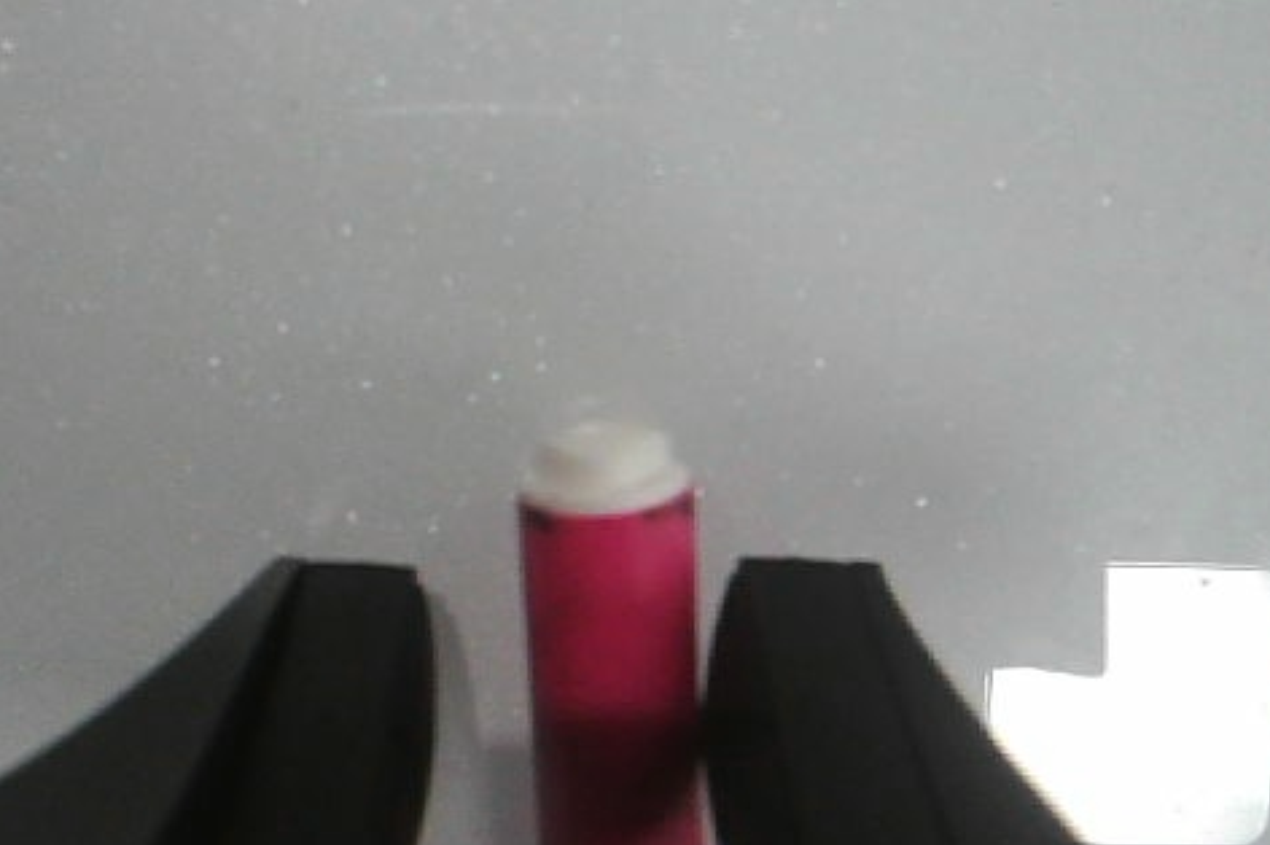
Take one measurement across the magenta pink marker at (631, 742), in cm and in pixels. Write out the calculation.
True span ~ 1.4 cm
Edges: (534, 747), (698, 740)
Span in pixels = sqrt((698 - 534)**2 + (747 - 740)**2) = 164 px
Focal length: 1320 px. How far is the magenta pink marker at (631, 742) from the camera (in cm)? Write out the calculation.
Depth = focal length * true span / span in pixels = 1320 * 1.4 / 164 = 11.3 cm
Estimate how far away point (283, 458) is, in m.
0.123
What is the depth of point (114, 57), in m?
0.118
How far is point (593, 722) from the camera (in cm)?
11.2
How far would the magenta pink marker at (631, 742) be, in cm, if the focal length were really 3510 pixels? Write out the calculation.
Depth = focal length * true span / span in pixels = 3510 * 1.4 / 164 = 30.0 cm
